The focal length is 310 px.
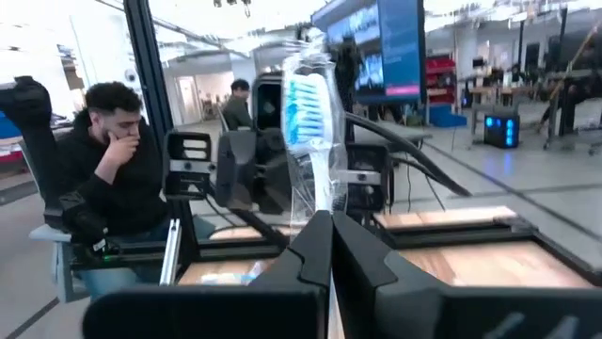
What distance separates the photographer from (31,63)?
12.025ft

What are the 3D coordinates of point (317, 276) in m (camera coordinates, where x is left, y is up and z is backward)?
(-0.003, -0.022, -0.062)

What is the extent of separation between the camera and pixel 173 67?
4.588 m

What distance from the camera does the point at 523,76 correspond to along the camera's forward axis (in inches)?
168.78

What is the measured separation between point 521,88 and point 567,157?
46.85 inches

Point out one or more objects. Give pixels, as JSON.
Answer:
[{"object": "seated person", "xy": [123, 169]}, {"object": "blue-bristled wrapped toothbrush", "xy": [308, 133]}]

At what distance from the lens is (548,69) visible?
396.5 cm

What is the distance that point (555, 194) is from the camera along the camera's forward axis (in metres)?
2.806

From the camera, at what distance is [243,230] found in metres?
0.768

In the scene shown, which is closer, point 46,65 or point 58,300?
point 58,300

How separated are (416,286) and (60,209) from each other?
2.559 feet

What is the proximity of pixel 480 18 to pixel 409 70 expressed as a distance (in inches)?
196.05

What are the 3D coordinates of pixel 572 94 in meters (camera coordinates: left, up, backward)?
(-3.439, 0.957, -3.824)

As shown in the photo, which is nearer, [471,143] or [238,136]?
[238,136]

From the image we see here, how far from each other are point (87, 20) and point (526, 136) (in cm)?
592.5

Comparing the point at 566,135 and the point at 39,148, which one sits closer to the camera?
the point at 39,148

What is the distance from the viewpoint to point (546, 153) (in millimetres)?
3944

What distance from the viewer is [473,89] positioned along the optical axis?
5.007 m
